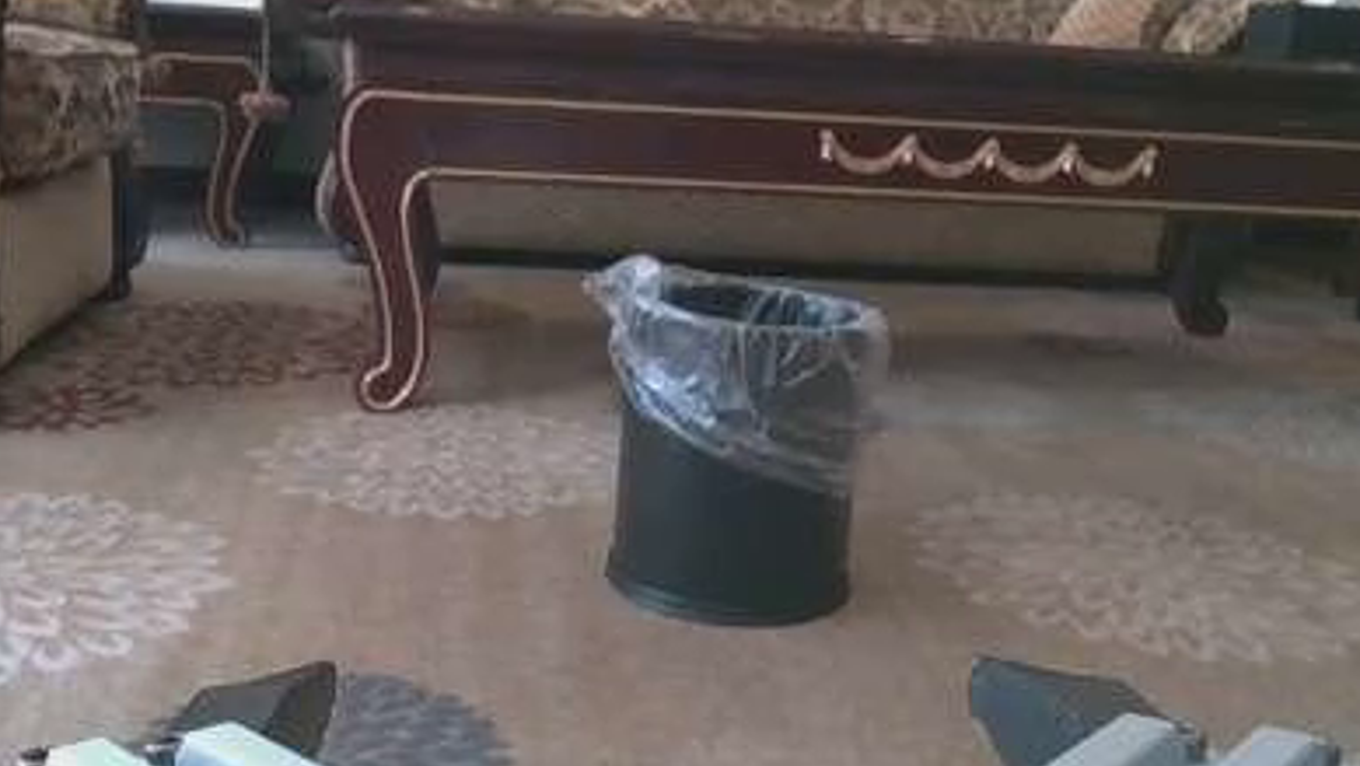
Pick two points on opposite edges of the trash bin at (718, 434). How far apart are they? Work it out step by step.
Actual size ≈ 32.2 cm
Endpoints: (687, 618), (745, 280)
Size in pixels = √((745 - 687)² + (618 - 280)²) = 343 px
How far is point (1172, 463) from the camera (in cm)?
175.1
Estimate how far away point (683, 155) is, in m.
1.758
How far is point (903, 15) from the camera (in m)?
3.315
